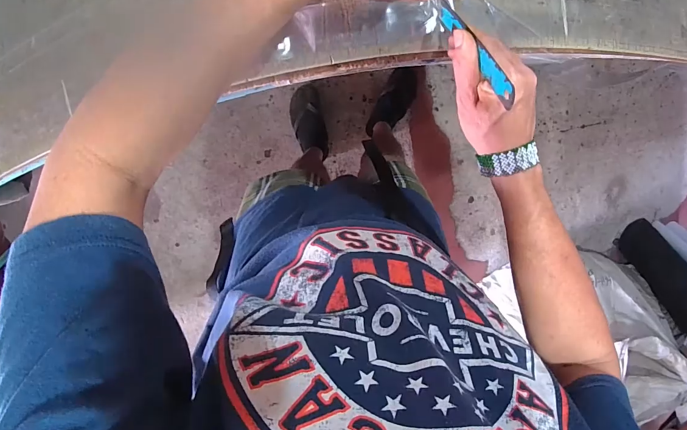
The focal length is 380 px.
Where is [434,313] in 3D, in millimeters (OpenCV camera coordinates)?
(64, 71, 258)

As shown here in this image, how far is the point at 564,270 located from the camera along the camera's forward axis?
0.987ft

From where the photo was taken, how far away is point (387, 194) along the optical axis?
0.535m

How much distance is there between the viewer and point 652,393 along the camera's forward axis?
90.0 centimetres

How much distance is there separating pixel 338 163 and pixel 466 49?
3.230 ft

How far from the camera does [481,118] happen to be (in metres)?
0.291

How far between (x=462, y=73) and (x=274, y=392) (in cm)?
28.0

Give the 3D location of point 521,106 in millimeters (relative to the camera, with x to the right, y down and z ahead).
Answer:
(147, -92, 279)

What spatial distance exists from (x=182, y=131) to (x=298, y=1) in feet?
0.399

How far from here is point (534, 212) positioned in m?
0.302

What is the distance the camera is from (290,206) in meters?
0.496

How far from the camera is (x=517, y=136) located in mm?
293

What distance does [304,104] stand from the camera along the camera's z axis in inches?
45.98

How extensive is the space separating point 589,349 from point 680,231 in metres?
1.846

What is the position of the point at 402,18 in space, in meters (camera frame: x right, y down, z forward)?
(0.056, -0.202, 0.343)

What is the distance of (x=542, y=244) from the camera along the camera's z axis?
0.301 meters
